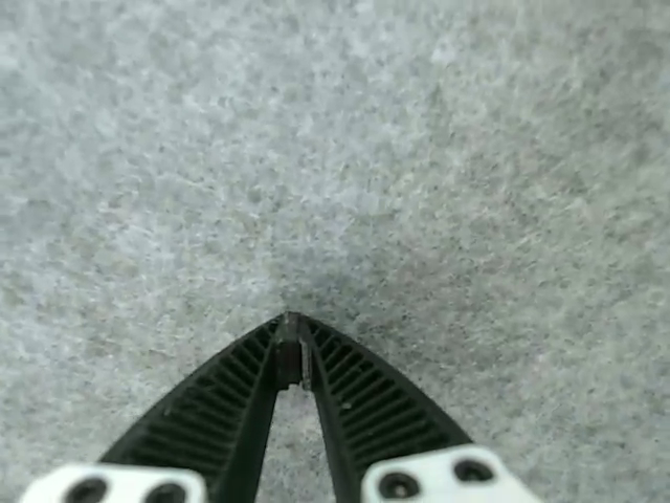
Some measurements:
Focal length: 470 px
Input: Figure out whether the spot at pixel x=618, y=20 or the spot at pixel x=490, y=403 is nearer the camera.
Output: The spot at pixel x=618, y=20, I think.
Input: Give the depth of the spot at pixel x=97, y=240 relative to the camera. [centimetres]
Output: Its depth is about 11.1 centimetres.
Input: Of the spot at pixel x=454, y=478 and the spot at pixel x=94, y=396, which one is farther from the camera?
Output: The spot at pixel x=94, y=396 is further away.
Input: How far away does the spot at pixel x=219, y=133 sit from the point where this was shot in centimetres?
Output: About 10.4 centimetres from the camera.
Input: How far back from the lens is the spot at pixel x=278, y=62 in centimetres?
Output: Approximately 10.0 centimetres.
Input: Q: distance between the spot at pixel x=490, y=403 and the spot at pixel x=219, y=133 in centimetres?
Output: 9.7 centimetres
